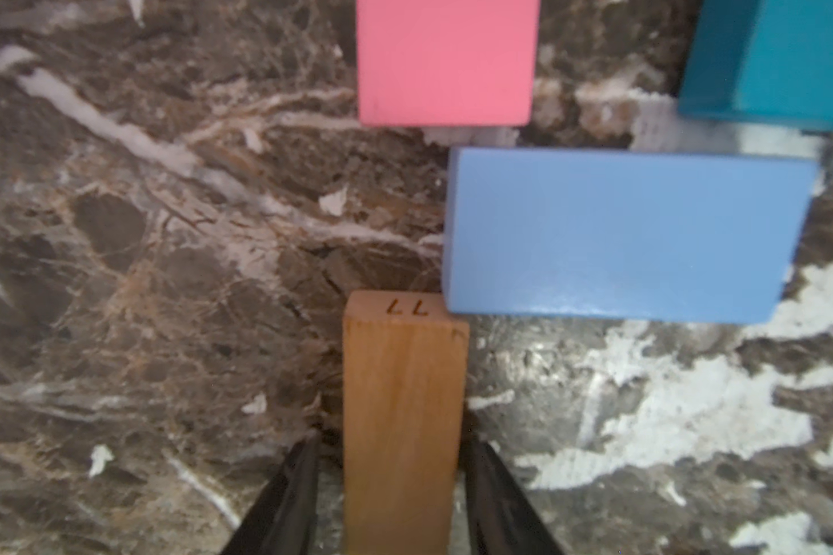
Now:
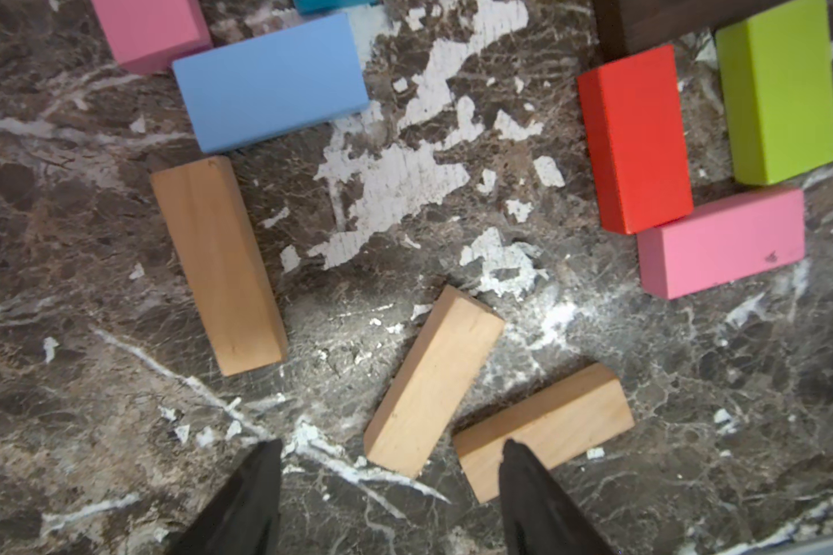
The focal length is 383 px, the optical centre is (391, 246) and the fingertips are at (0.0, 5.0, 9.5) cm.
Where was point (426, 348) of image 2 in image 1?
out of view
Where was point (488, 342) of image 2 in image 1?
out of view
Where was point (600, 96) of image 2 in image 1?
out of view
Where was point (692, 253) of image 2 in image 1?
out of view
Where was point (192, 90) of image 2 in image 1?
[477, 208]
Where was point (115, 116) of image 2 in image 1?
[302, 176]
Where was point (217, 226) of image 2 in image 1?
[426, 425]
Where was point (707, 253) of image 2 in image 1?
out of view
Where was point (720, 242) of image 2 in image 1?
out of view
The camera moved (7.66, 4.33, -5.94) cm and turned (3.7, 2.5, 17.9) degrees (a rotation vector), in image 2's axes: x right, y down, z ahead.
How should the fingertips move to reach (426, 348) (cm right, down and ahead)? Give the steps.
Match in image 1: out of view, so can't triangulate
Estimated depth ≈ 15.1 cm
Right of the camera ≈ 1.4 cm
Down from the camera ≈ 3.8 cm
Offset = (right, down, depth) - fingertips = (1.4, 3.8, 15.1) - (0.0, 5.0, 9.5) = (1.4, -1.2, 5.6) cm
Between the fingers? no
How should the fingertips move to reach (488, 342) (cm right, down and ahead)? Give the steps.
Match in image 1: out of view, so can't triangulate
Estimated depth ≈ 15.4 cm
Right of the camera ≈ 3.9 cm
Down from the camera ≈ 3.6 cm
Offset = (right, down, depth) - fingertips = (3.9, 3.6, 15.4) - (0.0, 5.0, 9.5) = (3.9, -1.4, 5.9) cm
Between the fingers? no
